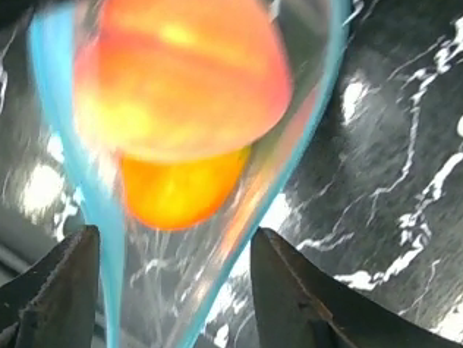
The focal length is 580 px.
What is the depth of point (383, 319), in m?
0.09
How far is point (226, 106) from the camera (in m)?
0.18
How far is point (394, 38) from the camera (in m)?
0.28
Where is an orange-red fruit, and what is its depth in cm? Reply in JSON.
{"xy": [182, 80], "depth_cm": 17.8}
